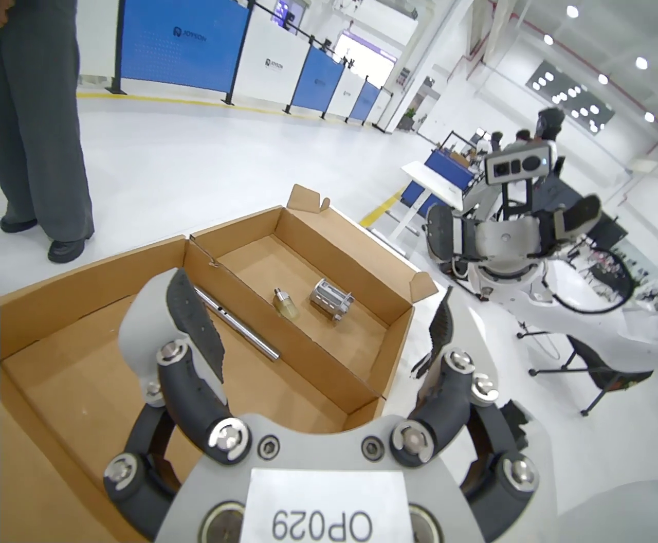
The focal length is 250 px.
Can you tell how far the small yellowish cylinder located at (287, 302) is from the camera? The estimated depth of the small yellowish cylinder located at (287, 302) from the camera is 375 mm.
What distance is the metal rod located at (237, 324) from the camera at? The depth of the metal rod located at (237, 324) is 322 mm.
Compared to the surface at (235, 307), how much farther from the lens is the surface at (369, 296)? The depth of the surface at (369, 296) exceeds that of the surface at (235, 307) by 144 mm.
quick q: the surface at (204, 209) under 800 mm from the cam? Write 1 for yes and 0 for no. 0
